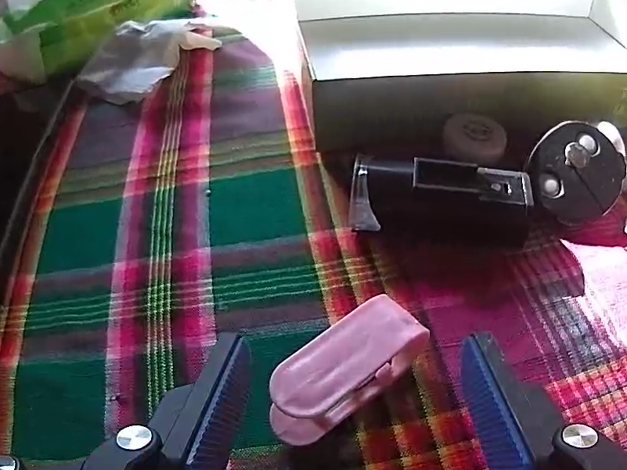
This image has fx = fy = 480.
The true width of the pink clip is two centimetres.
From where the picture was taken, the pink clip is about twelve centimetres away.
